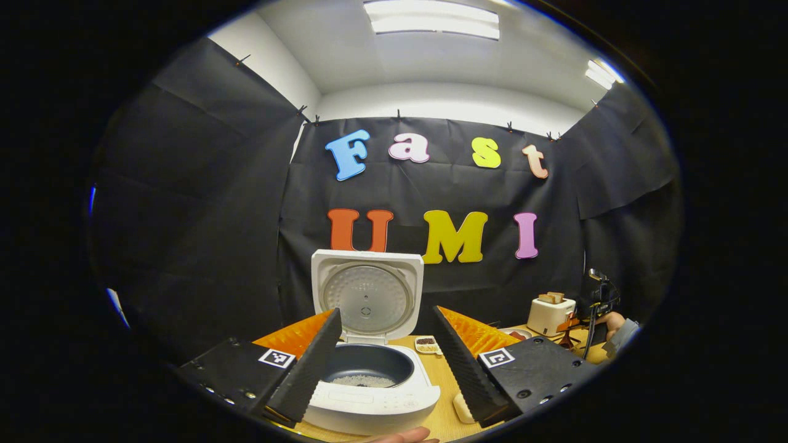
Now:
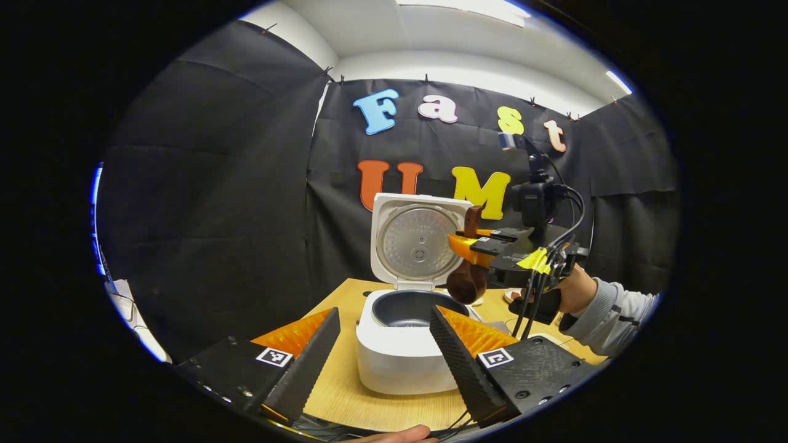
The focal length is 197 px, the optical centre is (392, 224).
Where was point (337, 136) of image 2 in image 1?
[308, 182]
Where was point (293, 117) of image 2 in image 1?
[265, 162]
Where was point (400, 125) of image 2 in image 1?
[370, 170]
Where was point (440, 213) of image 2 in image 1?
[383, 270]
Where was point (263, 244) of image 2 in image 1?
[235, 287]
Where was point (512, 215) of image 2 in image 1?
[493, 254]
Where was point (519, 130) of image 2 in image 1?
[496, 162]
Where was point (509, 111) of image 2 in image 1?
[484, 142]
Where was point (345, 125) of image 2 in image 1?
[316, 171]
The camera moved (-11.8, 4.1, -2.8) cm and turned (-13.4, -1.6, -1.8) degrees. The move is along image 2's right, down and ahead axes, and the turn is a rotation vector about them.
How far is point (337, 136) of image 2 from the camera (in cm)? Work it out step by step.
Match in image 1: (308, 182)
Lens distortion: too large to triangulate
Depth by eye ≈ 92.8 cm
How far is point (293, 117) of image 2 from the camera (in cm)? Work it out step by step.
Match in image 1: (265, 162)
Lens distortion: too large to triangulate
Depth by eye ≈ 73.0 cm
